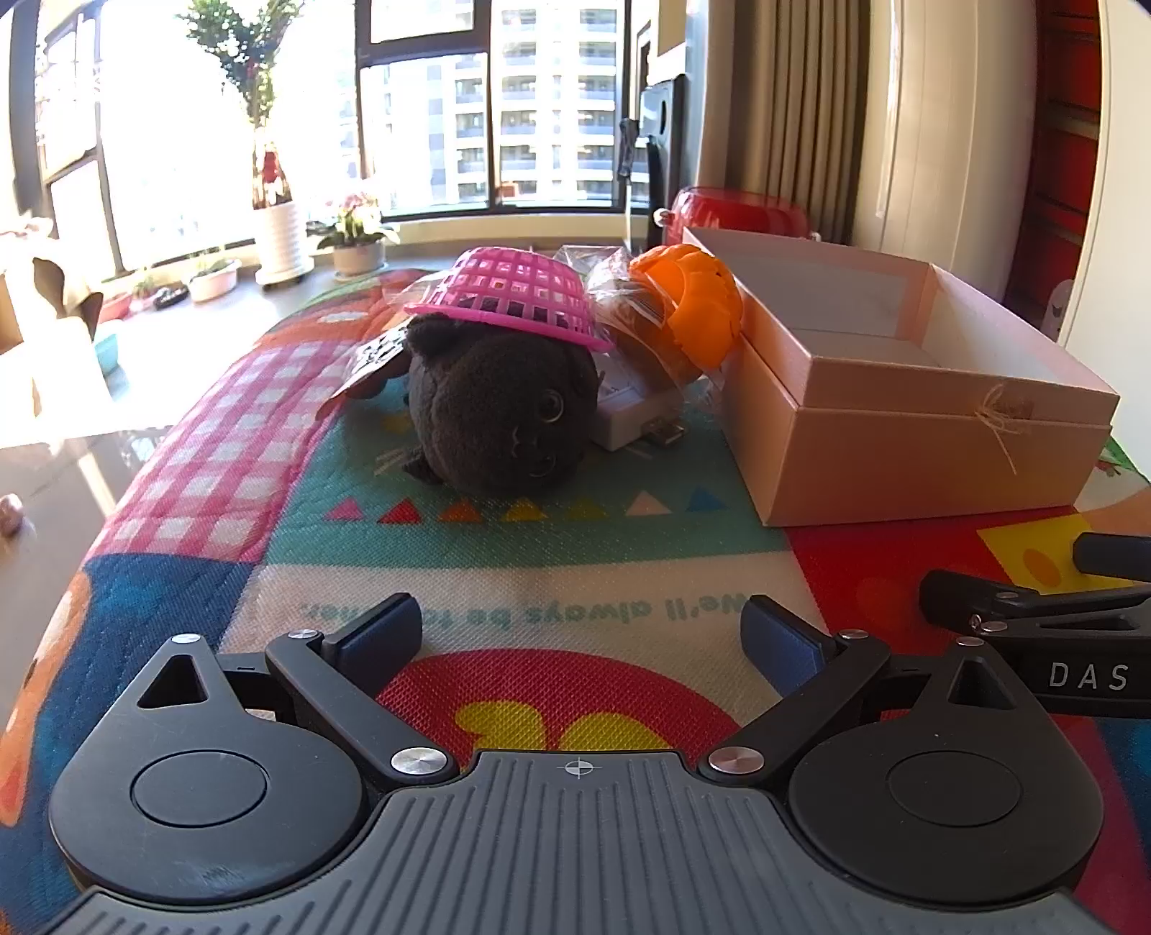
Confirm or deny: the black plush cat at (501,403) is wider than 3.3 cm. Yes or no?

Yes

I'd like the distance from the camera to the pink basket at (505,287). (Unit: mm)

Roughly 173 mm

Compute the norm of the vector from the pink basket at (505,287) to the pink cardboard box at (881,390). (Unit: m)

Roughly 0.130 m

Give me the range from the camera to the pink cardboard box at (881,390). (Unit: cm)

Roughly 15.2 cm

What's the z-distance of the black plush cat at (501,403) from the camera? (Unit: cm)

Roughly 16.0 cm

